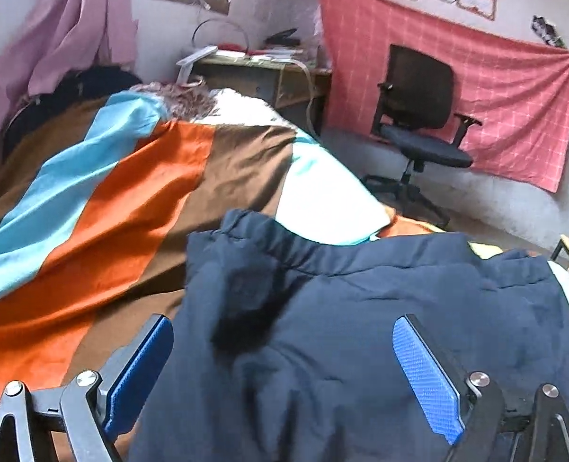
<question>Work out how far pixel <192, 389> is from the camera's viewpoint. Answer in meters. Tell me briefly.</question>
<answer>The distance between the lens and pixel <192, 389> is 0.168 m.</answer>
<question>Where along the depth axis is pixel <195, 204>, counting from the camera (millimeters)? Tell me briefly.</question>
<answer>Along the camera's viewing axis, pixel <195, 204> is 453 mm out.</answer>
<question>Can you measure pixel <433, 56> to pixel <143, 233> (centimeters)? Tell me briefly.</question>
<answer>The straight-line distance between pixel <433, 56> and pixel <143, 233> is 185.3 cm.</answer>
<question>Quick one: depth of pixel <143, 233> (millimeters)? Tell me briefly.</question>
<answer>The z-distance from the camera to pixel <143, 233> is 367 mm.</answer>
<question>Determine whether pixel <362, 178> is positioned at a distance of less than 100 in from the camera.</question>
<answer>yep</answer>
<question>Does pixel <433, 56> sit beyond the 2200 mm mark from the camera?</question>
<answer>nope</answer>
